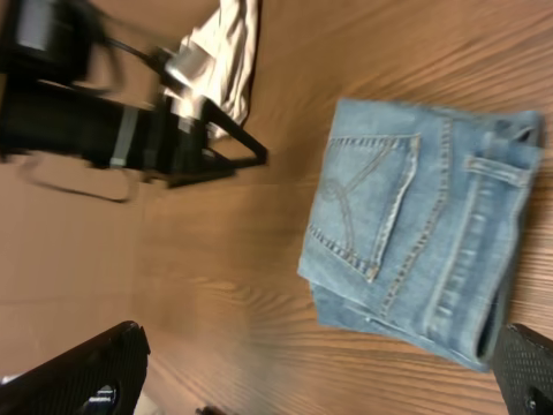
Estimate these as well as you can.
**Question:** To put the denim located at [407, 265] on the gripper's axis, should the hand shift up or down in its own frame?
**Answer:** Down.

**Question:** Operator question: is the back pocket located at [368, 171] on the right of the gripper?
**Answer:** Yes.

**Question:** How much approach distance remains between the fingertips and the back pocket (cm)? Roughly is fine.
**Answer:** 29 cm.

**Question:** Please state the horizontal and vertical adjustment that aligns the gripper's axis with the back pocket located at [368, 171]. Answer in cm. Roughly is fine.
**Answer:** 5 cm to the right / 6 cm down.

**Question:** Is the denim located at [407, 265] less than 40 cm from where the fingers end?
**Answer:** Yes.

